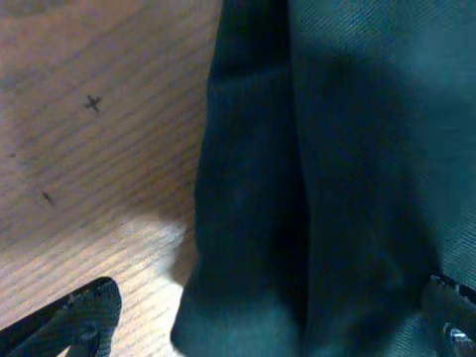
Input: I'm trying to aim at the dark fabric at (392,174) — tell me the sideways and up/down shift. In centimetres, please. No need to be exact. Say it as you would aloud.
Output: right four centimetres, then up three centimetres
